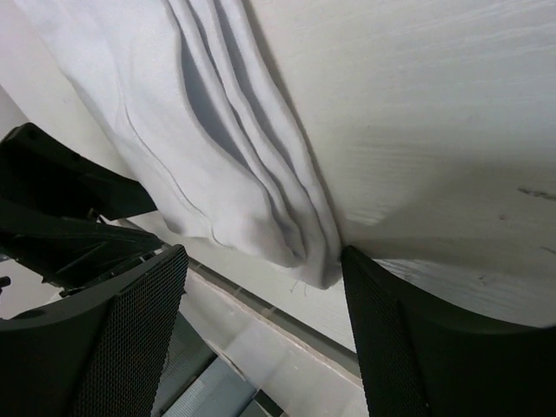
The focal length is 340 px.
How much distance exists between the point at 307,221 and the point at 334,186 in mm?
25

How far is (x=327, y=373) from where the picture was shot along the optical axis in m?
0.283

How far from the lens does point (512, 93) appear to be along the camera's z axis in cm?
6.7

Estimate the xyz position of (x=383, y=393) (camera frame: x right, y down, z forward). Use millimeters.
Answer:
(29, 50, 93)

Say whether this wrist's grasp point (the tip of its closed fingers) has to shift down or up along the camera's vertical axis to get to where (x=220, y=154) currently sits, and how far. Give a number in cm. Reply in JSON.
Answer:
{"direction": "up", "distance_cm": 4.2}

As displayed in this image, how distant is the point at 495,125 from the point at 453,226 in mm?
35

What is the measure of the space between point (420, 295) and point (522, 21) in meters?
0.063

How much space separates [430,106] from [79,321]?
0.301 feet

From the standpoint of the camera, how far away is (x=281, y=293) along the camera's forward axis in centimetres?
25.2

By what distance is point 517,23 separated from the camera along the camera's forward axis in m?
0.060

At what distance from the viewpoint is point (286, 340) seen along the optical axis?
0.304m

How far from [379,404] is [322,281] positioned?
0.070 metres

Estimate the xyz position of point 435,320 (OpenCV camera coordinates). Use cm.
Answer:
(3.3, 2.2, 7.0)

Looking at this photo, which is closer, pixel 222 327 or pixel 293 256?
pixel 293 256

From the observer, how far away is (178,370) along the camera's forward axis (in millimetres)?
4078

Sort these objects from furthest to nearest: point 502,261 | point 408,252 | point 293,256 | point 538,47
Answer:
point 293,256, point 408,252, point 502,261, point 538,47

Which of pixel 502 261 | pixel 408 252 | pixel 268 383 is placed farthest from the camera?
pixel 268 383

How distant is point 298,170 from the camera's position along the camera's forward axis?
0.435ft

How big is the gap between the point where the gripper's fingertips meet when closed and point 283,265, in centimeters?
1.6

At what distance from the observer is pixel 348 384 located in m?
0.258

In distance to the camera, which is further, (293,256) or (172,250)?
(293,256)

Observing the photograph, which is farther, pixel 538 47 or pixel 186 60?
pixel 186 60

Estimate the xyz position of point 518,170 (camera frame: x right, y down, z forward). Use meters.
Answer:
(0.054, -0.010, 0.076)

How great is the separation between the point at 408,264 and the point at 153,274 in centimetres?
8.9

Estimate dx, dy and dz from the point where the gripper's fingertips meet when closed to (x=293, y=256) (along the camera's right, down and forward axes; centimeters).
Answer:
(1.3, 0.3, 0.8)

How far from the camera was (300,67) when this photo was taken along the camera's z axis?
0.101 m

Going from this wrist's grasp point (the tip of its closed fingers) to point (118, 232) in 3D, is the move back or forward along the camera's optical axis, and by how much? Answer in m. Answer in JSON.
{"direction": "forward", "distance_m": 0.093}
